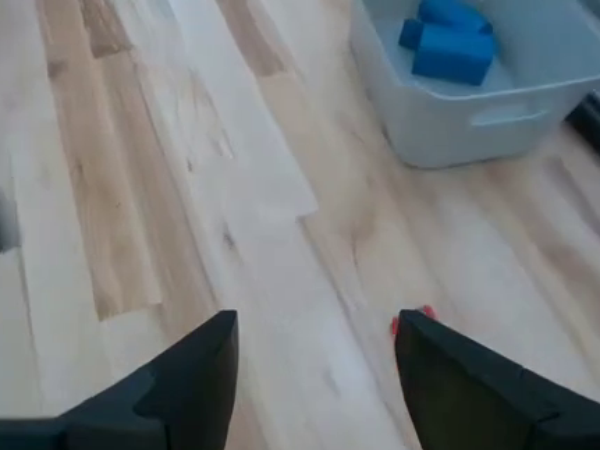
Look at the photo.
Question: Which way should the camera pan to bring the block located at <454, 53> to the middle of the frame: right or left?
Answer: right

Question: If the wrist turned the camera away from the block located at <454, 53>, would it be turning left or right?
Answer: left

